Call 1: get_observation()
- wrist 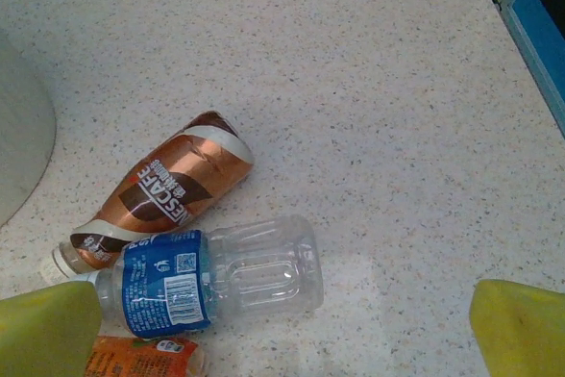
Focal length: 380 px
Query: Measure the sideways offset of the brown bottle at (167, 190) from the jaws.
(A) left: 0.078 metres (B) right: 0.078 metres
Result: A
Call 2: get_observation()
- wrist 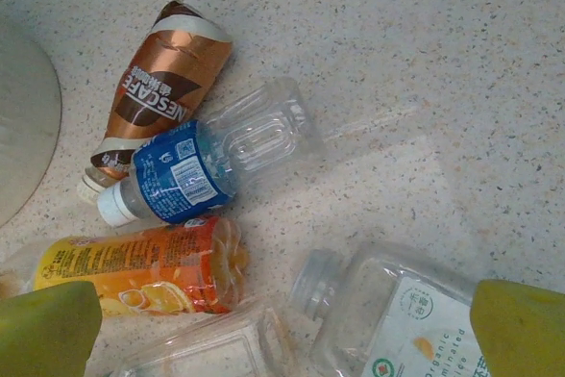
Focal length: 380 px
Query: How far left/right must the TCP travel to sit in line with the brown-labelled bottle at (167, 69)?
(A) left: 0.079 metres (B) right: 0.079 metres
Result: A
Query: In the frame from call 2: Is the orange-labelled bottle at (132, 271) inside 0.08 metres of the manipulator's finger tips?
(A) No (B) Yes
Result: A
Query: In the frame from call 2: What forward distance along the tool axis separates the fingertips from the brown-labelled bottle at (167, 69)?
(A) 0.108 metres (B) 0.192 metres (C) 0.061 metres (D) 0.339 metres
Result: B
